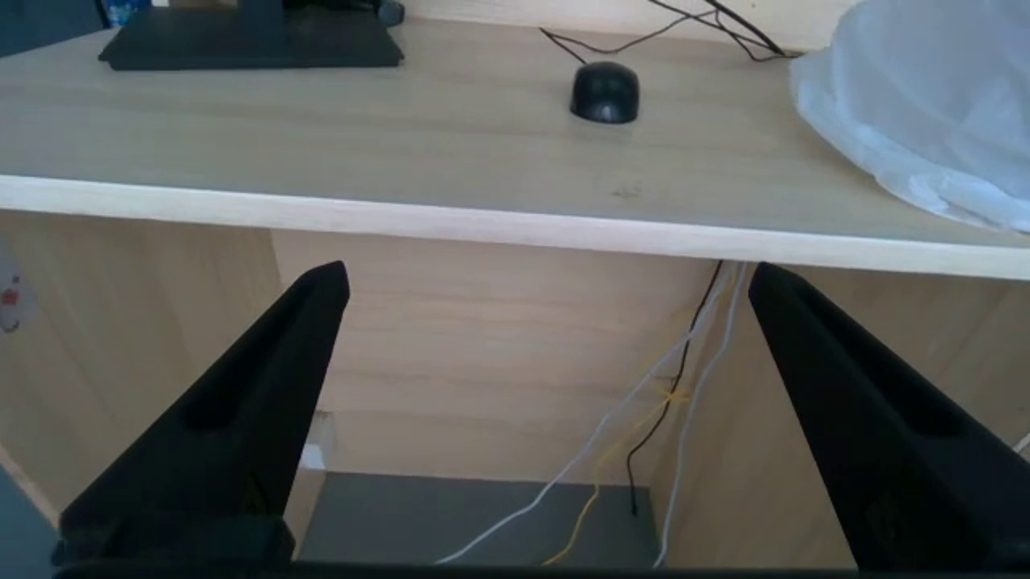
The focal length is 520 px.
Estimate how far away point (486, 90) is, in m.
0.41
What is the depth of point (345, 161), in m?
0.30
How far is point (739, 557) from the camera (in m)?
0.77
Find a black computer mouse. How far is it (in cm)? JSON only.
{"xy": [605, 89], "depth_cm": 37.0}
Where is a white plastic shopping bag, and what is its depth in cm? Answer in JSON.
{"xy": [913, 89], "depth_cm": 29.4}
